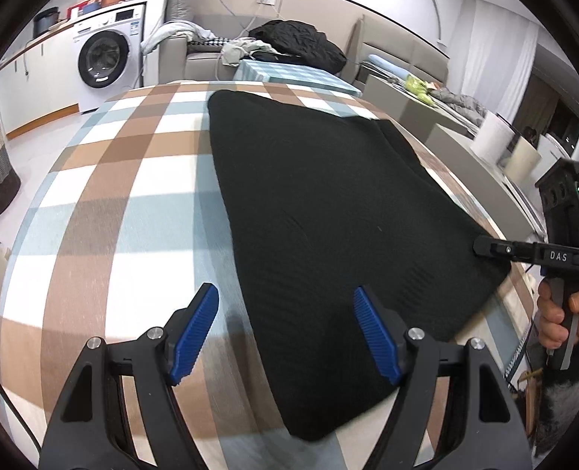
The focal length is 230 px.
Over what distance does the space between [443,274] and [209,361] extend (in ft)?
0.646

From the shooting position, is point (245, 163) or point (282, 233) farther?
point (245, 163)

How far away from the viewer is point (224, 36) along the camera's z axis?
4.444 feet

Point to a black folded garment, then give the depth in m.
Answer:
[329, 223], 0.177 m

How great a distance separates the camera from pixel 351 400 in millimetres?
100

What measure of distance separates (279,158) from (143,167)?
0.134 meters

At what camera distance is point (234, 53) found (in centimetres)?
115.0

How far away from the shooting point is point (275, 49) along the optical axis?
1.302 meters

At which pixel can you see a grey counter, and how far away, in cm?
(460, 141), 43.9 cm

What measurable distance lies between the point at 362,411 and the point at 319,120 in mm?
334

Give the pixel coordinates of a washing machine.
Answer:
(105, 62)

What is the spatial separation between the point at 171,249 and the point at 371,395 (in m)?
0.154

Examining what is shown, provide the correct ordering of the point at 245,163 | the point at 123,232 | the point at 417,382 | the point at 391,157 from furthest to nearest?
the point at 391,157
the point at 245,163
the point at 123,232
the point at 417,382

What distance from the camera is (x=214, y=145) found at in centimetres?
20.8

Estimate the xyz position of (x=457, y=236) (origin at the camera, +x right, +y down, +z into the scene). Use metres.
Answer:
(0.191, 0.003, 0.212)

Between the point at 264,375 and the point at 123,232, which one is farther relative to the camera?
the point at 123,232

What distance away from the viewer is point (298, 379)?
0.104 m

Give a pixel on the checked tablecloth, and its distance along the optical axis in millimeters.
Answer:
(116, 201), 150 millimeters

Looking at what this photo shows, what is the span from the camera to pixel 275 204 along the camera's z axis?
0.572ft

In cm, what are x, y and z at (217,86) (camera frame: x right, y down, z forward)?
(-14.2, -29.9, 37.8)

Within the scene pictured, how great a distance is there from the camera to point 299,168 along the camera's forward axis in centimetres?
21.0
